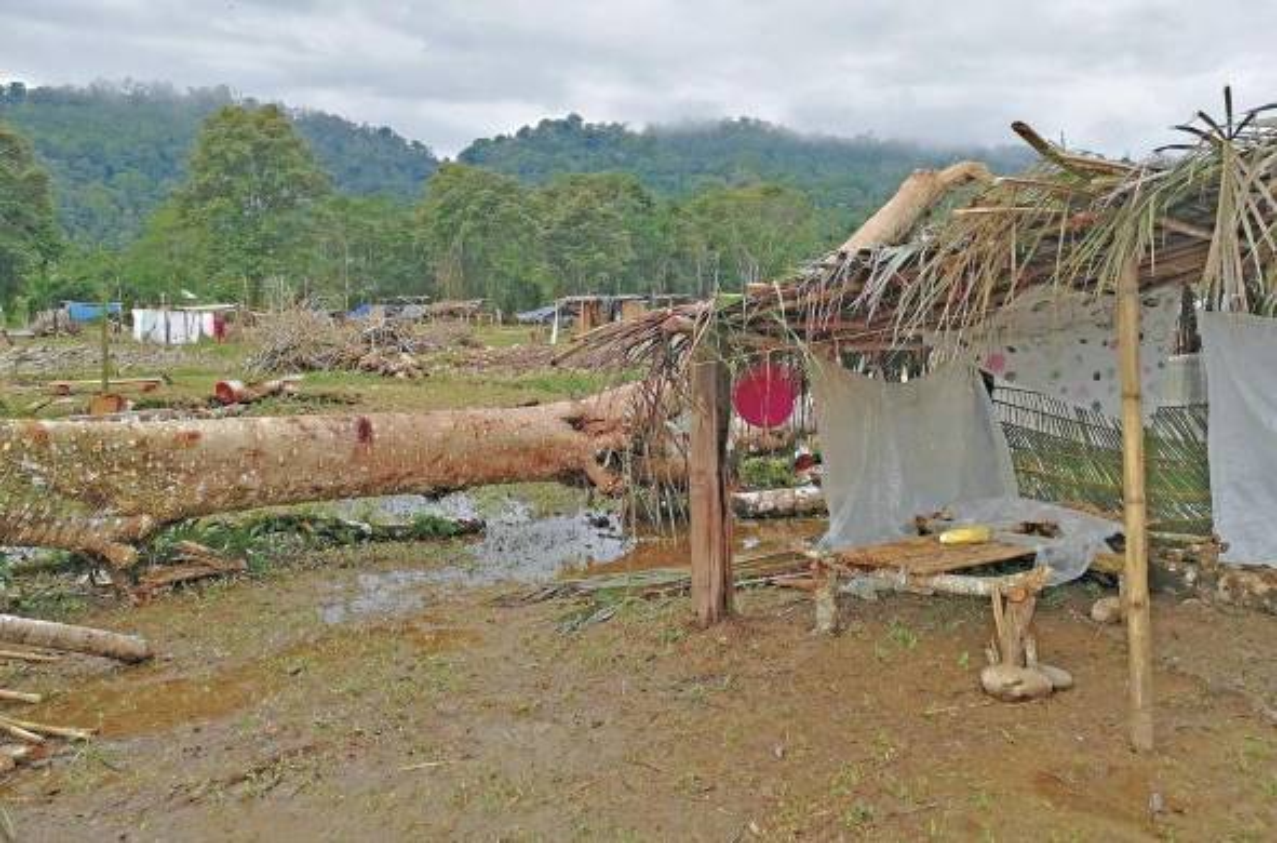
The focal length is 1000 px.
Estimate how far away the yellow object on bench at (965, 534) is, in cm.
583.2
